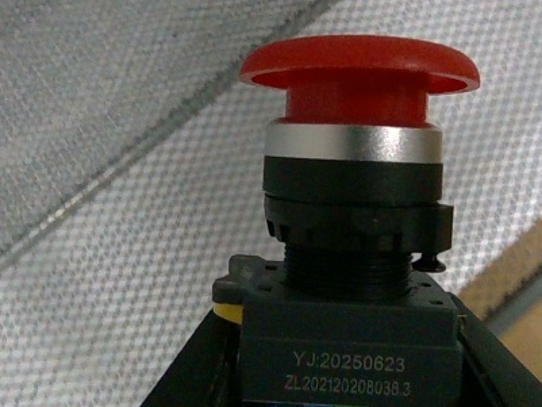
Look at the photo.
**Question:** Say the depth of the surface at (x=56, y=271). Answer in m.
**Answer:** Approximately 0.172 m.

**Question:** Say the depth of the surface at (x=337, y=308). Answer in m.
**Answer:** Approximately 0.076 m.

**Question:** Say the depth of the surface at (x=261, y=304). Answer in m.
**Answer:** Approximately 0.077 m.

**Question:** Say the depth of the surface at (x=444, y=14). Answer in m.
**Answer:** Approximately 0.176 m.

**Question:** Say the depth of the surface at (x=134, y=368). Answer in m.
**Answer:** Approximately 0.168 m.

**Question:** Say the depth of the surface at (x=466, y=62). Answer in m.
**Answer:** Approximately 0.078 m.

